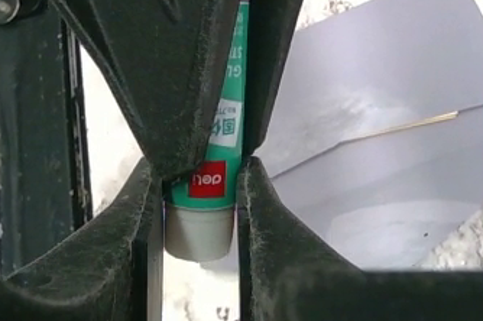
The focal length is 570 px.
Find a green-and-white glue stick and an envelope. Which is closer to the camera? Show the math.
Green-and-white glue stick: at (200, 213), depth ~ 13.0 cm
Envelope: at (405, 123), depth ~ 34.8 cm
Comparison: 13.0 < 34.8
Closer to the camera: green-and-white glue stick
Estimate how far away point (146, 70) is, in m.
0.123
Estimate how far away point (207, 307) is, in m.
0.354
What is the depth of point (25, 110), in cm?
43.5
